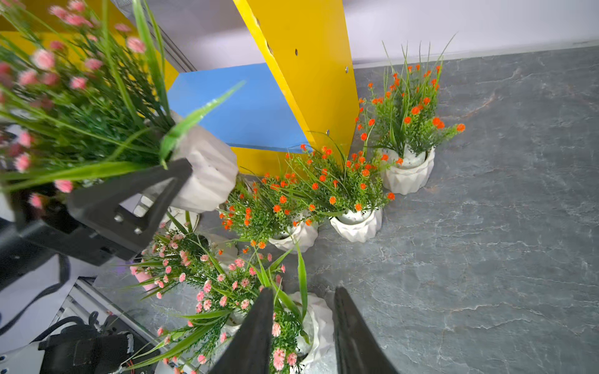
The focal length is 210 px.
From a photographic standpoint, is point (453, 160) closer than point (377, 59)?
Yes

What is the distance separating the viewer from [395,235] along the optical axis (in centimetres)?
36.1

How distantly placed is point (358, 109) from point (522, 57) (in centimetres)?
32.0

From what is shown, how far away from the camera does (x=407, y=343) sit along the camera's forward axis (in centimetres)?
29.8

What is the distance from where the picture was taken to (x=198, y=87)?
0.52 meters

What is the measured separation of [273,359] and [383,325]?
0.637ft

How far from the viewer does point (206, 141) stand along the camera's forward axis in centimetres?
22.4

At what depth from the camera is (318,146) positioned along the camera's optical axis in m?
0.30

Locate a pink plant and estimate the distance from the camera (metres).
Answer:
(207, 167), 0.220 metres

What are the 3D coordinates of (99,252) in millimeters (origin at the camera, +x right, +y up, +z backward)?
(-157, -52, -164)

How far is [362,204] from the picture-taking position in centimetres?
26.3

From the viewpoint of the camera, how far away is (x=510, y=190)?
12.96 inches

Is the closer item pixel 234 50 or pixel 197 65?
pixel 234 50

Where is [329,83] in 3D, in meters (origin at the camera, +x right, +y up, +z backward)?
(0.043, 0.136, -0.312)

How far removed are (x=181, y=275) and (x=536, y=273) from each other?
1.591 feet

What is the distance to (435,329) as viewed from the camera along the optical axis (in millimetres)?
295

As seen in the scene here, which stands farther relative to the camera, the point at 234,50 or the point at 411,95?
the point at 234,50

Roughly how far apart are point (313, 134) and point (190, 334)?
292 millimetres
